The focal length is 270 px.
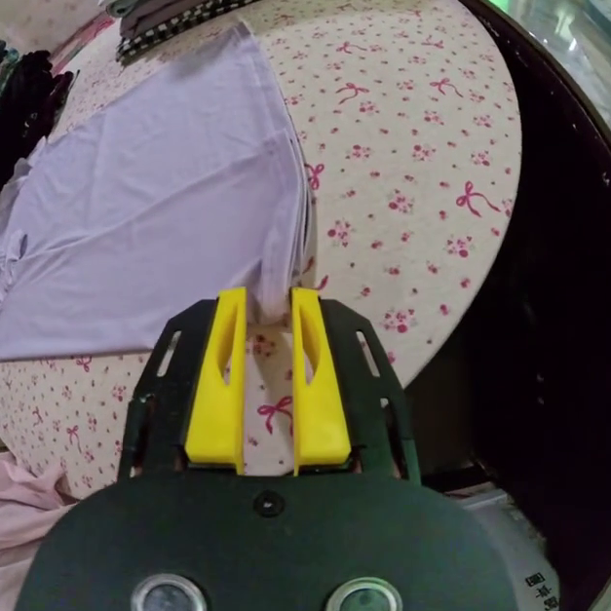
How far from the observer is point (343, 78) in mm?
254

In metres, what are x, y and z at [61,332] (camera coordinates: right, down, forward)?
(-0.322, 0.041, 0.271)

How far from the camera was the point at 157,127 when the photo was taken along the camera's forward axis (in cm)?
29.9

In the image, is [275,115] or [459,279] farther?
[275,115]

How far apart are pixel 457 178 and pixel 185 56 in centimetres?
49.4

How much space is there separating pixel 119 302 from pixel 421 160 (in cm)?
34.2

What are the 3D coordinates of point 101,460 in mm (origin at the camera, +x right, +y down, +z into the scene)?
(-230, 188, 233)

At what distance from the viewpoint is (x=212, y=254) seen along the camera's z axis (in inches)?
9.58

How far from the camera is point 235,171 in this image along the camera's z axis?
25.5 centimetres

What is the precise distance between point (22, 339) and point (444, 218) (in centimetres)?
59.0

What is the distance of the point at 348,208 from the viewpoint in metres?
0.226

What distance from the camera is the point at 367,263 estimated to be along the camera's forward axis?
21.6 centimetres

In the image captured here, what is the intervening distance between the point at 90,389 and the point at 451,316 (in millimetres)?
379

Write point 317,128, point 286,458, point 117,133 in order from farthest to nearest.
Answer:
1. point 117,133
2. point 317,128
3. point 286,458

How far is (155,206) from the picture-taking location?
0.268 m

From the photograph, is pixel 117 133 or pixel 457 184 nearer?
pixel 457 184

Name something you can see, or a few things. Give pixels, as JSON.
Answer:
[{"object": "glass-topped desk", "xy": [575, 73]}]

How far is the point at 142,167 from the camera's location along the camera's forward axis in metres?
0.288
